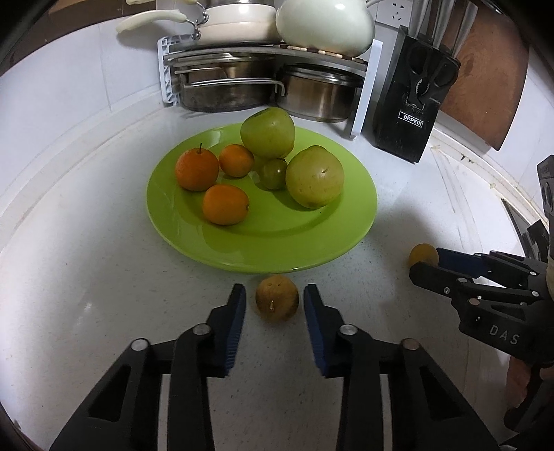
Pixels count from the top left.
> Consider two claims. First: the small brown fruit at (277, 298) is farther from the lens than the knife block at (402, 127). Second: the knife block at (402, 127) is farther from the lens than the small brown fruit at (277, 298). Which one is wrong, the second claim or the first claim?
the first claim
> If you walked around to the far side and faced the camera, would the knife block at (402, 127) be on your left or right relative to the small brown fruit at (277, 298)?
left
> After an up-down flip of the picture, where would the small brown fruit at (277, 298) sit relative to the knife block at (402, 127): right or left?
left
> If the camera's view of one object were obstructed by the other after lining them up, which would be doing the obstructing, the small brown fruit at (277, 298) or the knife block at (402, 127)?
the small brown fruit
